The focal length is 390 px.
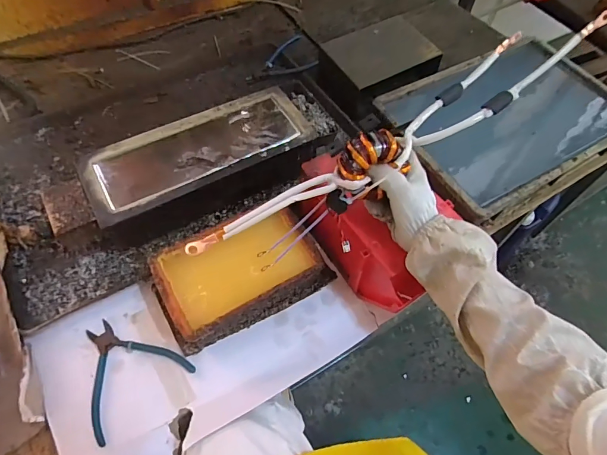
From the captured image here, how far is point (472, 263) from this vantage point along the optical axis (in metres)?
0.395

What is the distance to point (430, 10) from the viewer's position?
100.4cm

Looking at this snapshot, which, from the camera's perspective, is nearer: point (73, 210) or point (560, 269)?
point (73, 210)

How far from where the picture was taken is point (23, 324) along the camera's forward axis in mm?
533

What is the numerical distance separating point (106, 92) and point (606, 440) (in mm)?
902

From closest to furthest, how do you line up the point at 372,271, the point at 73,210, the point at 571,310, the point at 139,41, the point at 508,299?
1. the point at 508,299
2. the point at 372,271
3. the point at 73,210
4. the point at 139,41
5. the point at 571,310

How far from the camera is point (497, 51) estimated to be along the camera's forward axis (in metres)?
0.456

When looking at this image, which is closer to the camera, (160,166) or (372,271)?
(372,271)

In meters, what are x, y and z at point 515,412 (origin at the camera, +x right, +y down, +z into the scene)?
(0.202, 0.177, 0.362)

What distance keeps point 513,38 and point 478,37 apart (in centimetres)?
55.8

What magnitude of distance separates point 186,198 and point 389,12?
2.508ft

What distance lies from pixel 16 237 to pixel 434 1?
106.8 centimetres

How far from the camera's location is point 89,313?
0.540 metres

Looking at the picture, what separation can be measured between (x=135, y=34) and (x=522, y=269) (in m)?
1.483

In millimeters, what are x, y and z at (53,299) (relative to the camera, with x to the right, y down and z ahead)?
(-346, 100, 553)

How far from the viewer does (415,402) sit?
1.224 m

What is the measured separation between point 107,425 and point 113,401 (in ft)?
0.083

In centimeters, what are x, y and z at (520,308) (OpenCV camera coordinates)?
(20.9, 7.8, 36.4)

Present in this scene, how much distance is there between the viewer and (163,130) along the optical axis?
620 mm

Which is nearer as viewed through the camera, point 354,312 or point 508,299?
point 508,299

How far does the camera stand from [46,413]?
0.475 metres

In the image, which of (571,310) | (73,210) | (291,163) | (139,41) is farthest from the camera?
(571,310)

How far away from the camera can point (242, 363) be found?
51.5cm
